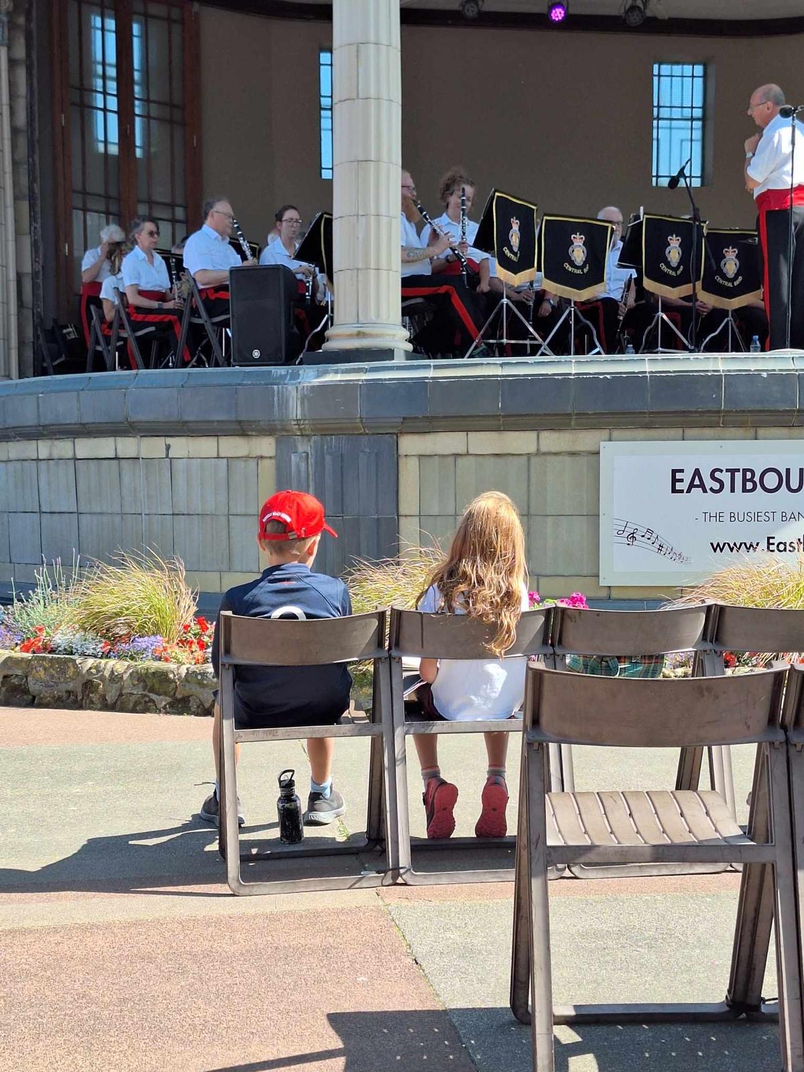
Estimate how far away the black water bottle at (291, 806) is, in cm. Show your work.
Opposite edges: (286, 769), (293, 844)
Actual size ≈ 24.8 cm
Size in pixels = √((293 - 286)² + (844 - 769)²) = 75 px
Focal length ≈ 1240 px
Depth = focal length · actual size / size in pixels = 1240 · 24.8 / 75 = 410.0 cm
